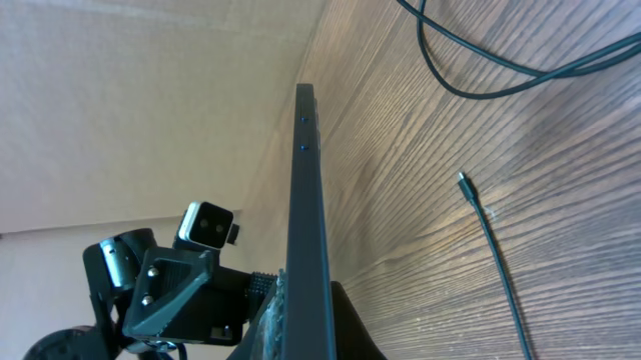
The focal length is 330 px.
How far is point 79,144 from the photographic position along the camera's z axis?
61.7 cm

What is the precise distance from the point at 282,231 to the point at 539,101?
23.14 inches

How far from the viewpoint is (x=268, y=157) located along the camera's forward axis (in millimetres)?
781

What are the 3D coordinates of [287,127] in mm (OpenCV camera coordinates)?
(-61, -104, 667)

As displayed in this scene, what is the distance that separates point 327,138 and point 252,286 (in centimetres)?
28.1

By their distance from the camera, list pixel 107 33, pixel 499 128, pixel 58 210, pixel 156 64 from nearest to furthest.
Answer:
pixel 499 128
pixel 107 33
pixel 156 64
pixel 58 210

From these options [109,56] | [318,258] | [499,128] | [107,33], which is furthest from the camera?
[109,56]

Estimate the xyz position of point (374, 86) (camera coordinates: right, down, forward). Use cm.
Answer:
(7.2, -11.7, 41.4)

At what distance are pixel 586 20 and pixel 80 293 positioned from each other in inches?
44.24

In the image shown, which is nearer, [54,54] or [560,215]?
[560,215]

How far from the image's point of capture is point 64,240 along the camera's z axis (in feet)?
2.913

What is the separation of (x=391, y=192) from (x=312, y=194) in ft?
1.056

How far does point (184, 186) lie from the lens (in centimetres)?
85.4

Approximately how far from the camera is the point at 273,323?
6.8 cm

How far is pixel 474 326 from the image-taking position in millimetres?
315

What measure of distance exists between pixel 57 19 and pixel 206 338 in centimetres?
44.1

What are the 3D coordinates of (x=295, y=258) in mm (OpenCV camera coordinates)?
(-5, 19, 78)

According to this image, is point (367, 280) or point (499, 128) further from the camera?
point (367, 280)

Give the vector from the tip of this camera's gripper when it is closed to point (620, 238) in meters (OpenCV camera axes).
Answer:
(0.198, 0.004, 0.115)

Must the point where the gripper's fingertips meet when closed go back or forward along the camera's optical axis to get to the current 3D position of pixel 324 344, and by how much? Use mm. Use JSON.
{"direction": "back", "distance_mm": 33}

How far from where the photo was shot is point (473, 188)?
0.988 feet

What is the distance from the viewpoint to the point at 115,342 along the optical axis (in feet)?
1.026

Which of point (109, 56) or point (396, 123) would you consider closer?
point (396, 123)

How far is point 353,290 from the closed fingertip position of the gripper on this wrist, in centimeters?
43.6

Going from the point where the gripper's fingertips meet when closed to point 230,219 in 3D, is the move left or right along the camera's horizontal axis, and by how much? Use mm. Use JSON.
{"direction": "left", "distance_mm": 91}

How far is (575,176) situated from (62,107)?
2.261ft

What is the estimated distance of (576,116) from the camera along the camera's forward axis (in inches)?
8.85
